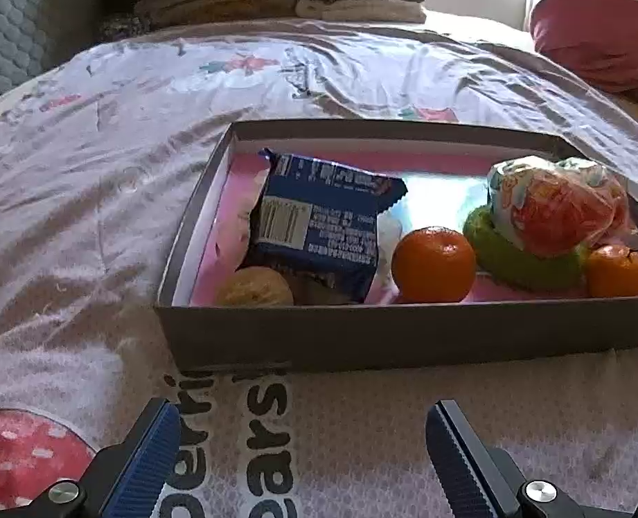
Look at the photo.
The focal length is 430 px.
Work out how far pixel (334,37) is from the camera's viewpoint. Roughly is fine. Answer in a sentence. Relative to the camera, pixel (334,37) sits at a depth of 74 centimetres.
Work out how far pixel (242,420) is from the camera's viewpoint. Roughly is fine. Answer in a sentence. Relative to the camera, pixel (242,420) sits at a depth of 16 centimetres.
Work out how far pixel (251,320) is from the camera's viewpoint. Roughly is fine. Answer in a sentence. Relative to the camera, pixel (251,320) sits at a depth of 16 centimetres.
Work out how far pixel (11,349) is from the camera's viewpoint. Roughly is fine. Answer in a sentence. Relative to the camera, pixel (11,349) sits at a depth of 18 centimetres.
